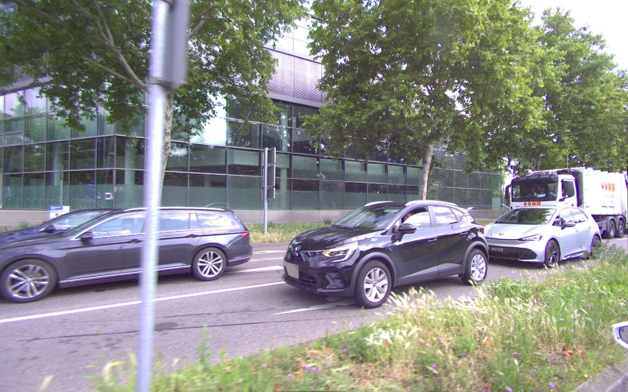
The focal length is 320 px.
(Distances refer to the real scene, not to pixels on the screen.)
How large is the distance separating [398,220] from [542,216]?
35.7ft

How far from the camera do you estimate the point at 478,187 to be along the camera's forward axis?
49878 millimetres

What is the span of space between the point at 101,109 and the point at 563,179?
21193 millimetres

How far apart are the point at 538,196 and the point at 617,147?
1668 cm

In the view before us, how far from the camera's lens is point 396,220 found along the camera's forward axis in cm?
220

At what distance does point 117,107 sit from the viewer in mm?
14485

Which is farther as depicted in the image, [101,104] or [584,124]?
[584,124]

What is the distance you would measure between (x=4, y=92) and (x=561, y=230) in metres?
37.6

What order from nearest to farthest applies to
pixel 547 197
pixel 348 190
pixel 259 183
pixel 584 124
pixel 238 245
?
pixel 238 245 → pixel 547 197 → pixel 584 124 → pixel 259 183 → pixel 348 190

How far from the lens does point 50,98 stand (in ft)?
39.4

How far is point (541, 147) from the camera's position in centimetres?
2502

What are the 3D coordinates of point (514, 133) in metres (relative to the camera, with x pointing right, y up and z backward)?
(16.11, 5.10, -26.18)

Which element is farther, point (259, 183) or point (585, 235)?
point (259, 183)

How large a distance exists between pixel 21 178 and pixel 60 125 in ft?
87.6

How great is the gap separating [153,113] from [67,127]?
4454 centimetres

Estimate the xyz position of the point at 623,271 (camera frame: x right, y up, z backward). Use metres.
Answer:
(5.68, -1.31, -5.96)

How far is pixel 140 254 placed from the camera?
585cm

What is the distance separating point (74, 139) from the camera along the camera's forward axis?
74.6 ft

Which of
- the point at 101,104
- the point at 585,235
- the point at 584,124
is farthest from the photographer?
the point at 584,124

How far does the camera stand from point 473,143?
77.9 ft

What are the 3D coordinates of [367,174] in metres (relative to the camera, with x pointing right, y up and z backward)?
(6.82, 3.11, -42.99)

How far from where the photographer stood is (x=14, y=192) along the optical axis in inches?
1020

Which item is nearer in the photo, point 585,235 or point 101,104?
point 585,235
